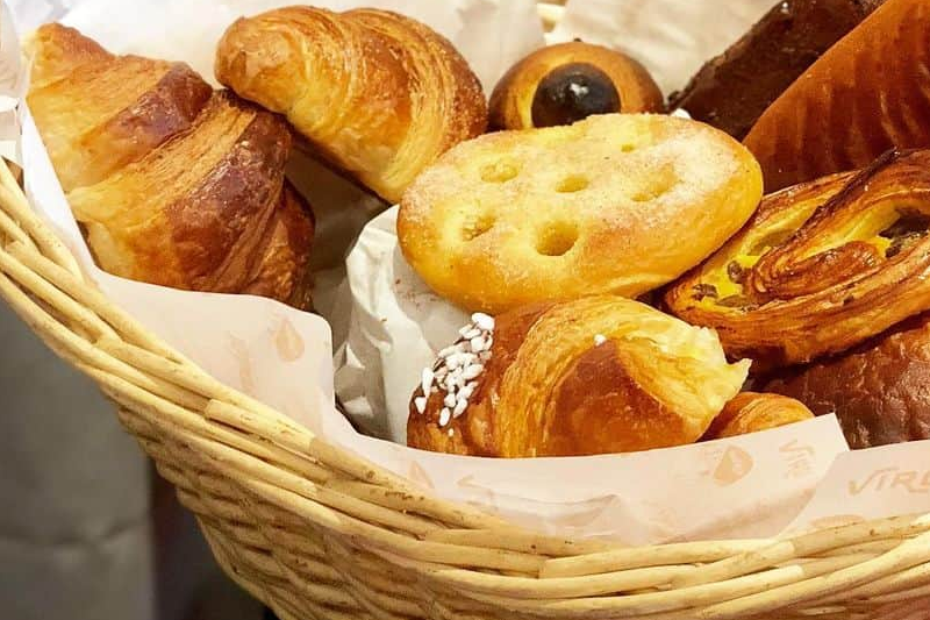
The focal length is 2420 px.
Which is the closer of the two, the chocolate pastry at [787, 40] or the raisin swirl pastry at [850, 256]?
the raisin swirl pastry
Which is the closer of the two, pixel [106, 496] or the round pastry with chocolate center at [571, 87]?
the round pastry with chocolate center at [571, 87]
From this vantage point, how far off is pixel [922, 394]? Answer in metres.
0.709 metres
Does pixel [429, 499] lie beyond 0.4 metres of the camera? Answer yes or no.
yes
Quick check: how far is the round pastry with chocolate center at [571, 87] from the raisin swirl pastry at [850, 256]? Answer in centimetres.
17.3 centimetres
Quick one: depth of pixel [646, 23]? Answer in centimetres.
99.1 centimetres
